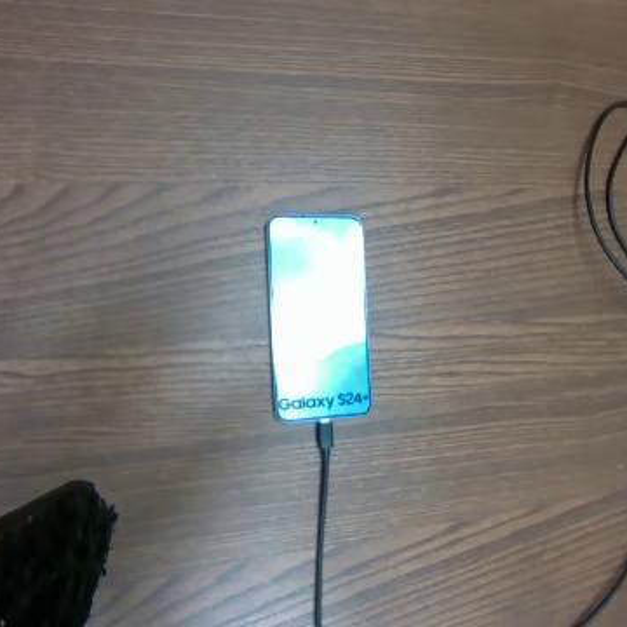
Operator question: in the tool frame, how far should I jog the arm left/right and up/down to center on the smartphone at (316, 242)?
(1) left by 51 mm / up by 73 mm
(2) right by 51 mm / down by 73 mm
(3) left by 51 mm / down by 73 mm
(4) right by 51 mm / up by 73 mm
(3)

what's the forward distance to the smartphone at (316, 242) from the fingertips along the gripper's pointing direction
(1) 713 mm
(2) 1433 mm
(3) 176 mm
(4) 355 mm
(4)

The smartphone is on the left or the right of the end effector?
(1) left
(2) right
(1)

